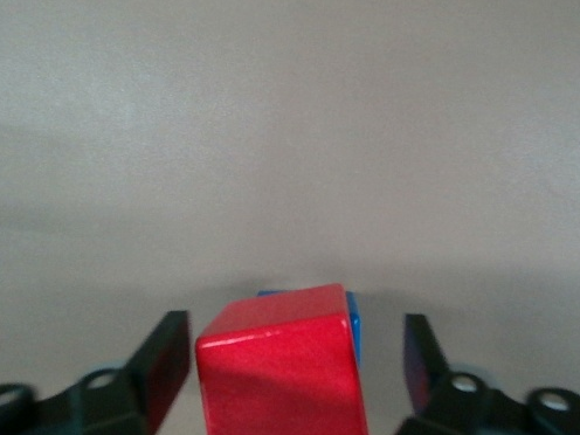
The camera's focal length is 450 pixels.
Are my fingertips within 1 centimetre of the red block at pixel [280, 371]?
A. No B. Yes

A

